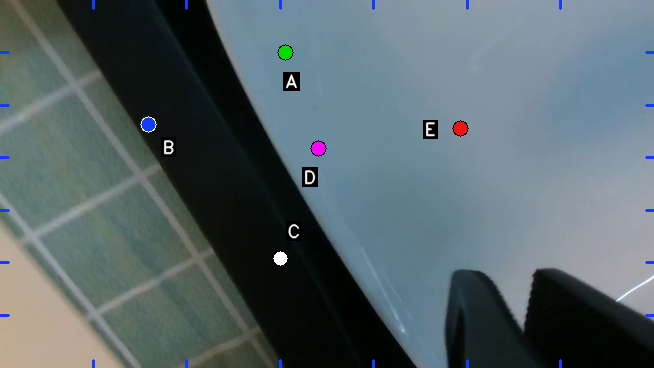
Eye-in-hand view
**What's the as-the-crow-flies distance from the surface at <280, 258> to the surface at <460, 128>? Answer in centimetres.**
It's about 8.8 centimeters.

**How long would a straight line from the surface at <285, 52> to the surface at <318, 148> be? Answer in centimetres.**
~3.7 centimeters

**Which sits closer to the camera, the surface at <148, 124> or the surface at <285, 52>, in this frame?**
Pretty sure it's the surface at <148, 124>.

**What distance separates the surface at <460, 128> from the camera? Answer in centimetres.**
It's 18.5 centimeters away.

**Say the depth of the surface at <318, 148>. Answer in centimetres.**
Looks like 17.6 centimeters.

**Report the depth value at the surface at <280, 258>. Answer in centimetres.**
I'd say 15.9 centimeters.

